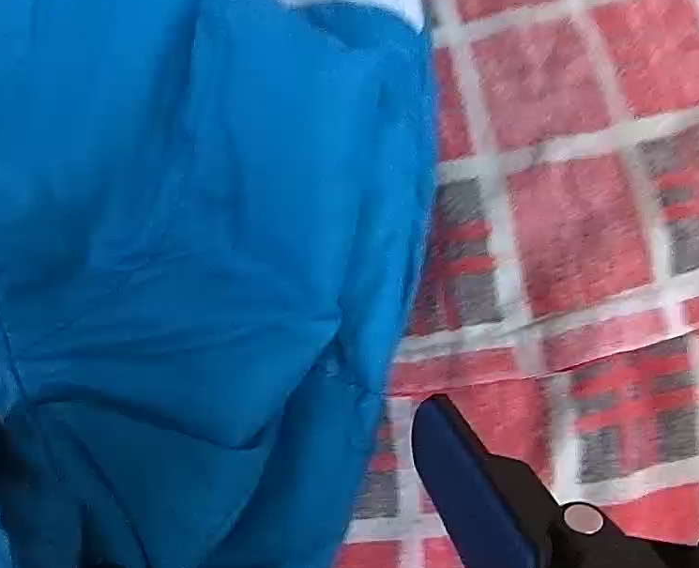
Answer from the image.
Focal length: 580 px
Would you say the spot at pixel <615, 265> or the spot at pixel <183, 103> is farther from the camera?
spot at pixel <615, 265>

Please tell me the depth of the spot at pixel <212, 546> as seen from the camera. Answer in mm.
103

distance from camera to the spot at pixel <530, 475>? Answer in mm.
92

How far does the spot at pixel <351, 468> lie from the point of view of this shot? Answer in mm.
121

In this picture, how far from the camera is the spot at pixel <403, 226>? Answer in mm.
122

Estimate the camera's range to the spot at pixel <286, 320>. Answer in mm.
115

From the spot at pixel <530, 475>, how far is the spot at pixel <615, 265>? Answer in mm.
85

